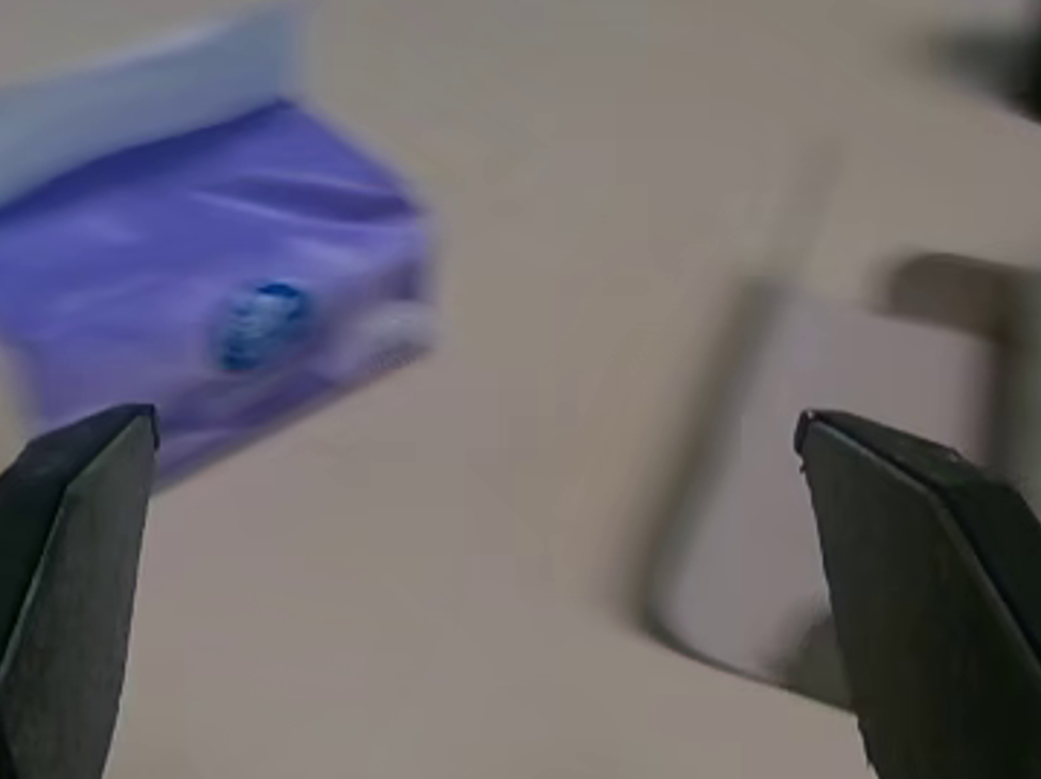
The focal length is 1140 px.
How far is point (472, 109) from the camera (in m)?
0.47
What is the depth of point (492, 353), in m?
0.33
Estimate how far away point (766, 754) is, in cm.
22.1
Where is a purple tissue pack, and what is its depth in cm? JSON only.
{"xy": [126, 228], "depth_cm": 27.5}
